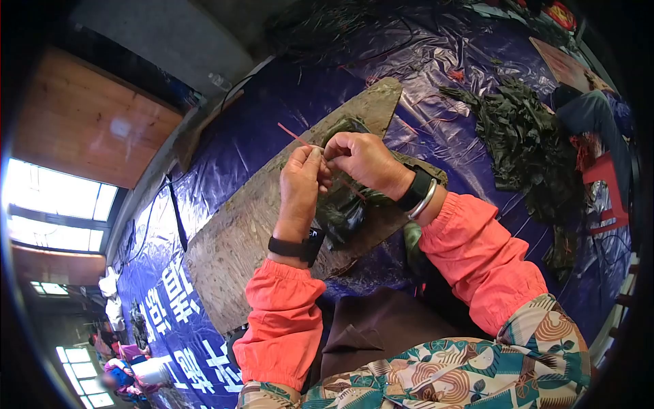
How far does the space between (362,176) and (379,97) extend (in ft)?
0.893

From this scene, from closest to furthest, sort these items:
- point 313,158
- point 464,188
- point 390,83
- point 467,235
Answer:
point 467,235 < point 313,158 < point 390,83 < point 464,188

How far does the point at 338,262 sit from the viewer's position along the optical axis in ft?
1.305

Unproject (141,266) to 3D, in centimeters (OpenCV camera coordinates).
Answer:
(-178.8, 58.7, 132.9)

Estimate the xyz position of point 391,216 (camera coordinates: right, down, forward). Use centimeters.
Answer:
(12.0, 2.3, 38.3)

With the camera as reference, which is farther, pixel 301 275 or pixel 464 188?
pixel 464 188

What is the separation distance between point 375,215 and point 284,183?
0.611 ft

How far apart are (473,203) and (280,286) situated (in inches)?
11.42

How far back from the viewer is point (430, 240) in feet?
0.885

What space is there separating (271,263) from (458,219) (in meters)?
0.261

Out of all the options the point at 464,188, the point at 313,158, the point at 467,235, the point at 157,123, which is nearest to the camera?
the point at 467,235

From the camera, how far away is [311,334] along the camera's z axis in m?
0.287

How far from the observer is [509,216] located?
0.604 meters

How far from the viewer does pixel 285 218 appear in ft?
0.955

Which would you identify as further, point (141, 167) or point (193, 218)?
point (141, 167)

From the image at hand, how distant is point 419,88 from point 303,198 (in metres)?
0.839

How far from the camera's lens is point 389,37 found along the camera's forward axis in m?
0.836

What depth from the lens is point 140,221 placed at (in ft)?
4.592

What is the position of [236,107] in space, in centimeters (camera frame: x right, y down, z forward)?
(-55.9, -59.6, 109.0)

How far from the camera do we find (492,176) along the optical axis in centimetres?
64.2

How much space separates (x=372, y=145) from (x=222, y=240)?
439 mm

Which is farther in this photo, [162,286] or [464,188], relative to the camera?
[162,286]

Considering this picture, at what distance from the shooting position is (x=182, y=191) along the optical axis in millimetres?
1189
